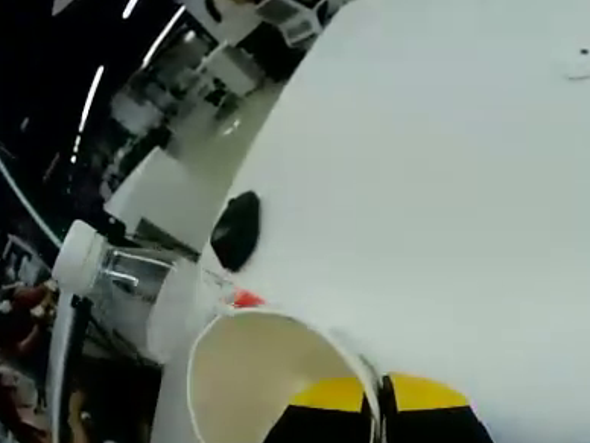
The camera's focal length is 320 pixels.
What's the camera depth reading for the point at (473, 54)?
I'd estimate 10.6 inches.

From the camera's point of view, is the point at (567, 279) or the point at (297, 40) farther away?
My answer is the point at (297, 40).

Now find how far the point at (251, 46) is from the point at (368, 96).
Around 112.1 inches.

